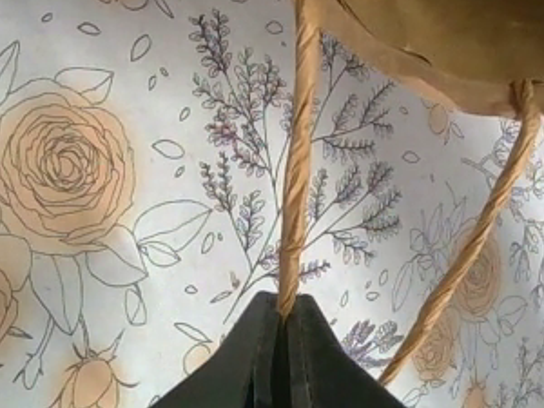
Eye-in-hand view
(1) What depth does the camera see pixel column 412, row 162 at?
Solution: 0.266 m
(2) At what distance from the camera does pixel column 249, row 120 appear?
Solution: 0.214 m
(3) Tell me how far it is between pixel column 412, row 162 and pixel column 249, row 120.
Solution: 0.080 m
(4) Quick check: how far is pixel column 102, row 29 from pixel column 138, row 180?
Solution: 0.040 m
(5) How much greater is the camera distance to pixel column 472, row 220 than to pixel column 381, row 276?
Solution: 0.039 m
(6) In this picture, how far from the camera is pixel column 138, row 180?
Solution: 0.188 m
